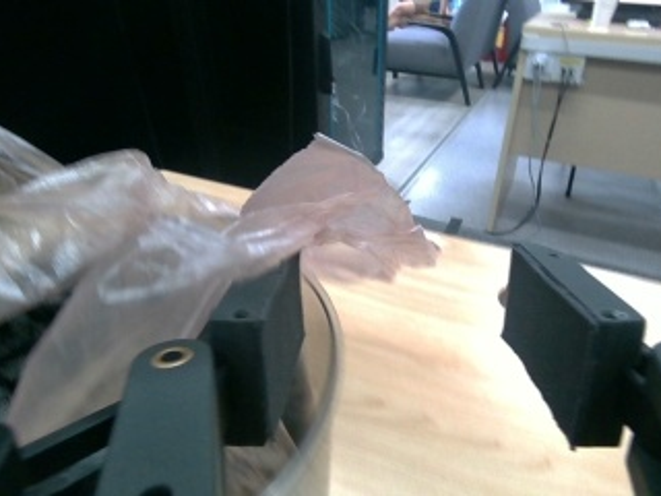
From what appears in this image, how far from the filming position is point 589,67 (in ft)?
4.144

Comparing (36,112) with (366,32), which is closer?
(36,112)

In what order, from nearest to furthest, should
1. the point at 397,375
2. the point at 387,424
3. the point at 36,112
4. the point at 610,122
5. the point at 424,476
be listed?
the point at 424,476
the point at 387,424
the point at 397,375
the point at 36,112
the point at 610,122

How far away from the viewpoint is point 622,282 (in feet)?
1.410

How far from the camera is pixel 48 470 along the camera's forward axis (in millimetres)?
64

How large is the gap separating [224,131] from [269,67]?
0.310 metres

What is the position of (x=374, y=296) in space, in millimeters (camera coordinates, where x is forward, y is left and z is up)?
(426, -43, -46)

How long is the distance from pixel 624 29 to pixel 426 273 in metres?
1.291

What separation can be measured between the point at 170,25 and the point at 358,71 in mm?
665

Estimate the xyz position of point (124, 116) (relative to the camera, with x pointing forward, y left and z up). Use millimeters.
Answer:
(1404, 615, 395)

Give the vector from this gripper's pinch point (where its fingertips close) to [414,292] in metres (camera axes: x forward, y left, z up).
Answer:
(0.319, -0.063, -0.037)

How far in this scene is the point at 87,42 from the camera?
124.8cm

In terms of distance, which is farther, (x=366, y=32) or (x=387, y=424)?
(x=366, y=32)

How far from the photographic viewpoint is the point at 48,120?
1.224 metres

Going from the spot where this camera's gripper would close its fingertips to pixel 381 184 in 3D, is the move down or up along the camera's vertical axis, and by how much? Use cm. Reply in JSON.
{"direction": "up", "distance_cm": 2.6}

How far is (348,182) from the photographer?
13.6 cm

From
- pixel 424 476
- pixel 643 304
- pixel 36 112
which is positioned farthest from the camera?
pixel 36 112

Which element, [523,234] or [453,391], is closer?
[453,391]

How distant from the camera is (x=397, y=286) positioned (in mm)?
438

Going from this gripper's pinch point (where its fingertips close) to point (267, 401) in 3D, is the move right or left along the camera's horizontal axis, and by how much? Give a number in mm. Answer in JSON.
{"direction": "left", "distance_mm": 29}

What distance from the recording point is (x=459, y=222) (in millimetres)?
1765

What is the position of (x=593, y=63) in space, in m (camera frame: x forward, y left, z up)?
(1.252, -0.775, 0.545)

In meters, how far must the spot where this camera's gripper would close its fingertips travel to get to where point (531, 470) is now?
0.244

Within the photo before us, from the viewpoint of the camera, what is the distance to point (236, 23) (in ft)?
4.392

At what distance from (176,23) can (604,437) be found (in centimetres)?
158.8

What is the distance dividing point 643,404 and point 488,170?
224.5 centimetres
